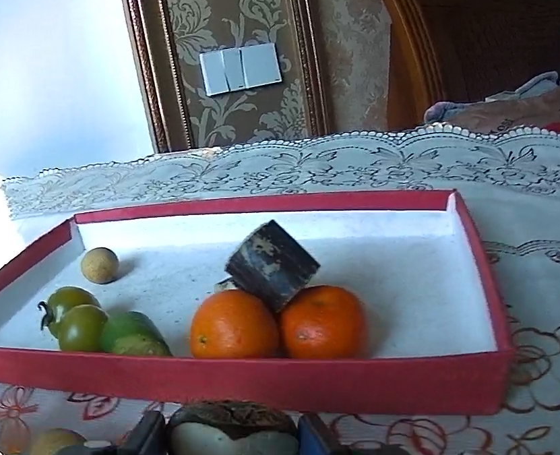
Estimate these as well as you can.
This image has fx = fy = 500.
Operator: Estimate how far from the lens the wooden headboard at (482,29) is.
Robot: 130.9 centimetres
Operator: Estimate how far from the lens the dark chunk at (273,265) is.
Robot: 22.6 centimetres
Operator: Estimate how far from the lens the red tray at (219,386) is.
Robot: 20.8 centimetres
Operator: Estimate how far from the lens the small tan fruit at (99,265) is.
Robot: 34.3 centimetres
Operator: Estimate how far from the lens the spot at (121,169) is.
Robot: 69.8 centimetres
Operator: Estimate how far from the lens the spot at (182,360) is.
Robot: 20.1 centimetres
